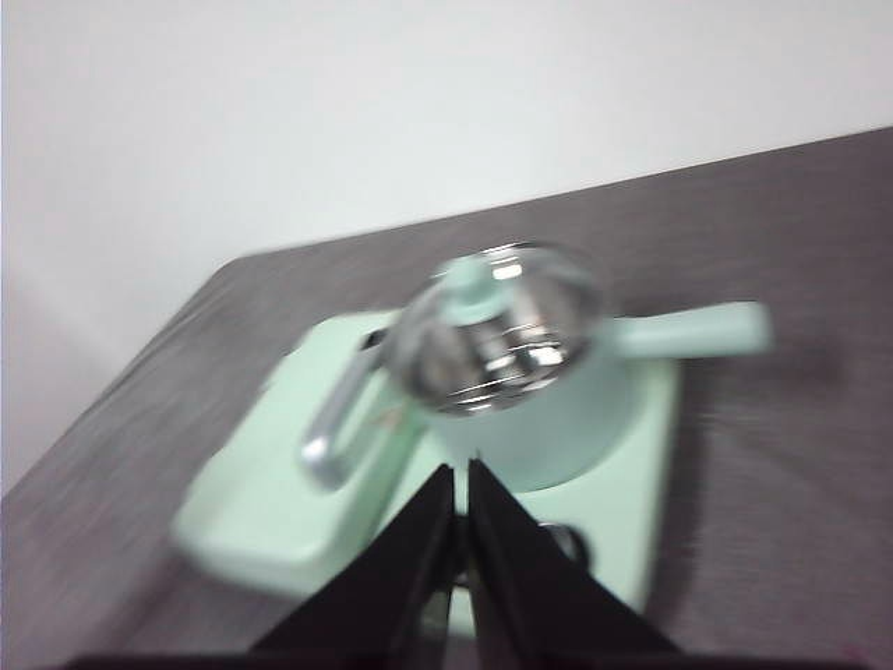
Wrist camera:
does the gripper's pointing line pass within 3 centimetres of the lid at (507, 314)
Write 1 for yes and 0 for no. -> 0
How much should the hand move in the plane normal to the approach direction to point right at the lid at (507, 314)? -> right 3.1 centimetres / down 6.2 centimetres
